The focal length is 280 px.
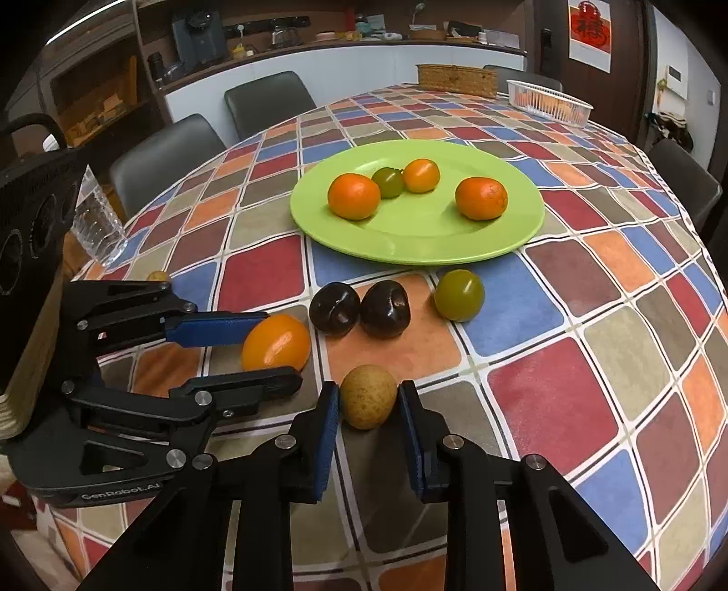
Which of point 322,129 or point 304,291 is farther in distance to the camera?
point 322,129

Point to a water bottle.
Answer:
[98, 227]

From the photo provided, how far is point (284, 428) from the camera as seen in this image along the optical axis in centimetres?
12.6

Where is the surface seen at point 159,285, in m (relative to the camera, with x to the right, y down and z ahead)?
(-0.120, -0.016, 0.128)

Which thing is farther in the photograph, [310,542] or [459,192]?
[459,192]

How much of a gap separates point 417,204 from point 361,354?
0.142 meters

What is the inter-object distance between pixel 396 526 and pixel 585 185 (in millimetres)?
397

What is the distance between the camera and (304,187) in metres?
0.233

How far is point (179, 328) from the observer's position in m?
0.115

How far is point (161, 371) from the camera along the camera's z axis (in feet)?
0.500

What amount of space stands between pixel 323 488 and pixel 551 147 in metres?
0.526

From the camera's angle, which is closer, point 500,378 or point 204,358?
point 500,378

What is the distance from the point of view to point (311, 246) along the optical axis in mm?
206

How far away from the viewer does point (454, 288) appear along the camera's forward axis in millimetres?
141

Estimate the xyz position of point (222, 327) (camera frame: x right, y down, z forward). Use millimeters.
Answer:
(-75, 7, 130)

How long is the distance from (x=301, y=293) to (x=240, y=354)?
5.5 cm

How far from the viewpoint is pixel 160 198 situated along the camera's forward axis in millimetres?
364

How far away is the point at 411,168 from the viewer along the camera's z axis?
21.7 cm

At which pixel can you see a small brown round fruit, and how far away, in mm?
[368,395], 111 mm
